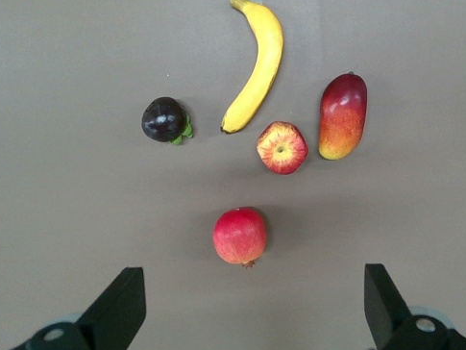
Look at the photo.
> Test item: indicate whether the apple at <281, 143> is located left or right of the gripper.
right
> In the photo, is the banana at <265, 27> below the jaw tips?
no
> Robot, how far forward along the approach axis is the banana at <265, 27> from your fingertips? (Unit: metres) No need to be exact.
0.35 metres
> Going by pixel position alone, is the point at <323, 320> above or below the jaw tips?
below
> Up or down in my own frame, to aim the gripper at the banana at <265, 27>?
up
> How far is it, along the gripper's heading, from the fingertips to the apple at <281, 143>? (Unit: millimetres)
333 millimetres
